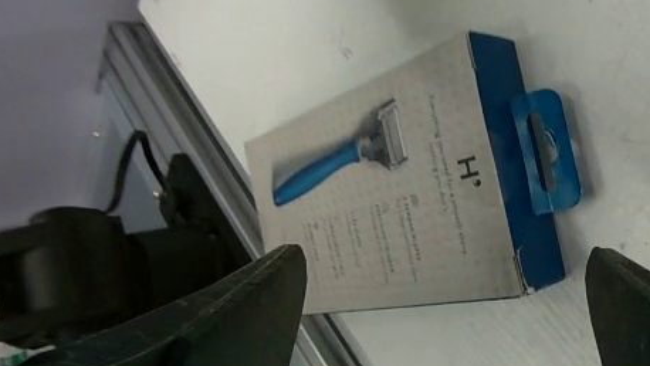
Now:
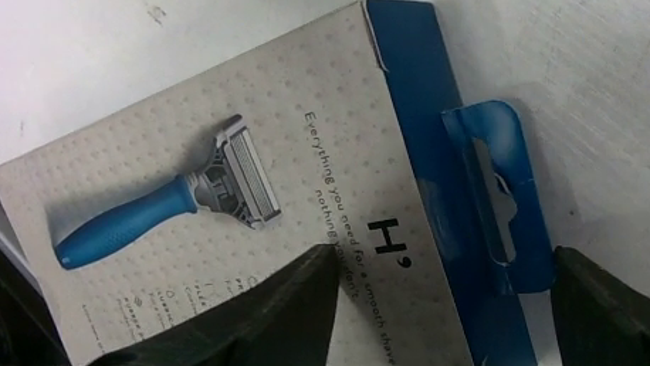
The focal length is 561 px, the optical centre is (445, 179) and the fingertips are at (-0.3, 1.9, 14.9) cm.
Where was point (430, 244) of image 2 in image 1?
[493, 171]
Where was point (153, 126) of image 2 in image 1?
[345, 109]
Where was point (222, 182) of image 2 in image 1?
[377, 141]
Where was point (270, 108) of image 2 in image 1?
[410, 94]
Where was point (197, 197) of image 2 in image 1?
[362, 152]
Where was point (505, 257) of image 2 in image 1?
[547, 187]
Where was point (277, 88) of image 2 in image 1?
[416, 82]
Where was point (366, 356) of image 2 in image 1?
[449, 250]
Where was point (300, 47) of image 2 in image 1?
[431, 58]
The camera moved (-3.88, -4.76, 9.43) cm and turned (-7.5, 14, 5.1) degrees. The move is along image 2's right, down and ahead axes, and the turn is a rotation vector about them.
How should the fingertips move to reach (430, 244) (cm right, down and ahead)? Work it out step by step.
In image 1: (493, 171)
Lens distortion: small
Without the rotation = (493, 171) rotated by (7.5, -14, -5.1) degrees = (351, 98)
Shift in y = 98 - 244 = -146 px
Pixels from centre = 98 - 179 = -81 px
Depth = (focal length * move down - pixels from centre * move ahead) / shift = (561 * (-4.76) - (-81) * 9.43) / (-146) = (-2670.36 - (-763.83)) / (-146) = -1906.53 / (-146) = 13.1 cm
Right of the camera = (x - centre x) * depth / focal length = (430 - 445) * 13.1 / 561 = -0.4 cm
Down from the camera = (y - centre y) * depth / focal length = (244 - 179) * 13.1 / 561 = 1.5 cm
From the fingertips = (right, down, depth) - fingertips = (-0.4, 1.5, 13.1) - (-0.3, 1.9, 14.9) = (-0.1, -0.4, -1.8) cm
Would the fingertips close on that exact spot? maybe
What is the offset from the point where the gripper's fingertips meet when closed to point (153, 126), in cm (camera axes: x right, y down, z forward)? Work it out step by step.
In image 1: (345, 109)
Lens distortion: small
Without the rotation = (345, 109) rotated by (7.5, -14, -5.1) degrees = (179, 40)
Shift in y = 40 - 126 = -86 px
Pixels from centre = 40 - 179 = -139 px
Depth = (focal length * move down - pixels from centre * move ahead) / shift = (561 * (-4.76) - (-139) * 9.43) / (-86) = (-2670.36 - (-1310.77)) / (-86) = -1359.59 / (-86) = 15.8 cm
Right of the camera = (x - centre x) * depth / focal length = (153 - 445) * 15.8 / 561 = -8.2 cm
Down from the camera = (y - centre y) * depth / focal length = (126 - 179) * 15.8 / 561 = -1.5 cm
From the fingertips = (right, down, depth) - fingertips = (-8.2, -1.5, 15.8) - (-0.3, 1.9, 14.9) = (-7.9, -3.4, 0.9) cm
Would the fingertips close on that exact spot? no
